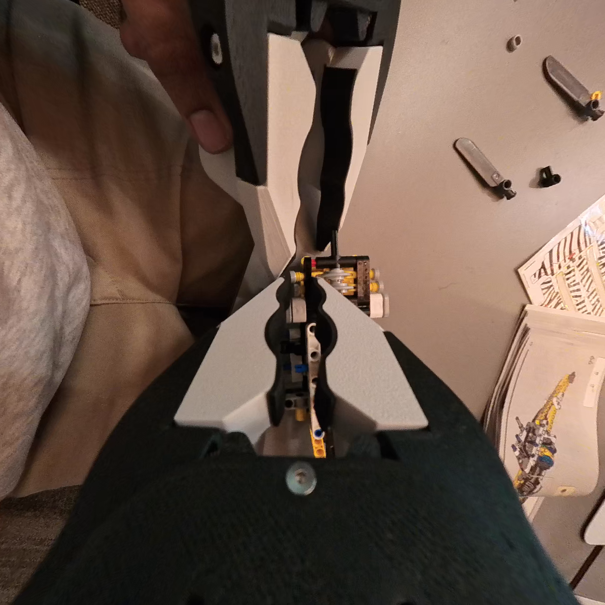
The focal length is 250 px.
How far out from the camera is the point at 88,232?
182 mm

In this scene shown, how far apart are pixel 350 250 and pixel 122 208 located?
168 millimetres

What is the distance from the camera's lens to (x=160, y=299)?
0.700 feet

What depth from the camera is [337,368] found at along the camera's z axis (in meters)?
0.08

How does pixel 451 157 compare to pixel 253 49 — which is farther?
pixel 451 157

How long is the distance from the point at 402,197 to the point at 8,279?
0.23m

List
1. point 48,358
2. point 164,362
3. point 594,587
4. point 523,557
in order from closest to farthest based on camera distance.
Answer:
point 523,557 → point 48,358 → point 164,362 → point 594,587

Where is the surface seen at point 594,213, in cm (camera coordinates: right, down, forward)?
(25.4, -7.7, 22.1)

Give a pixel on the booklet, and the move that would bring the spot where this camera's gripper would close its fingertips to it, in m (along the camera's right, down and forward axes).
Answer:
(540, 409), offset (0.236, 0.121, 0.099)

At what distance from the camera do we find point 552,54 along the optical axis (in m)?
0.18

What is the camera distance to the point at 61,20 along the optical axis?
17.6 centimetres

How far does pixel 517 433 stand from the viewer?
244mm

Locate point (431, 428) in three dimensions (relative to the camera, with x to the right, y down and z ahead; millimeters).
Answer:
(32, 31, 63)

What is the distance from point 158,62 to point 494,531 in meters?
0.15

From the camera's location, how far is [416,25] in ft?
0.52

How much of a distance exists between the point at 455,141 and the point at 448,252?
0.257ft

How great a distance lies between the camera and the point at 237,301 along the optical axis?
178 millimetres

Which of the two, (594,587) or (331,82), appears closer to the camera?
(331,82)
